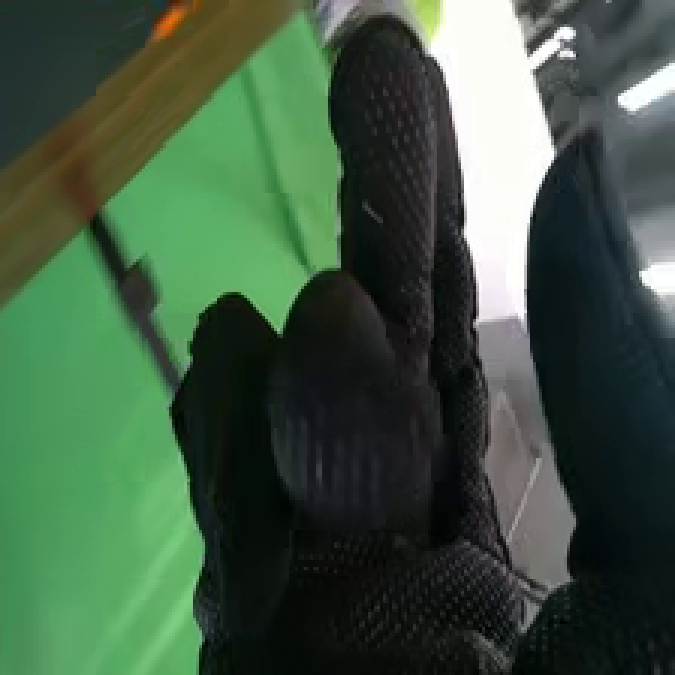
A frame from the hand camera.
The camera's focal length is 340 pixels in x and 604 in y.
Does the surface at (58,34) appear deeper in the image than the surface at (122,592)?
no
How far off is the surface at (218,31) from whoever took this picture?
approximately 31.4 cm
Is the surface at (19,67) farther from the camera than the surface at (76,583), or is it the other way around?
the surface at (76,583)
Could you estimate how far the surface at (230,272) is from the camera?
approximately 113.1 cm
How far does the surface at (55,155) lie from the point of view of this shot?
approximately 24.2 cm
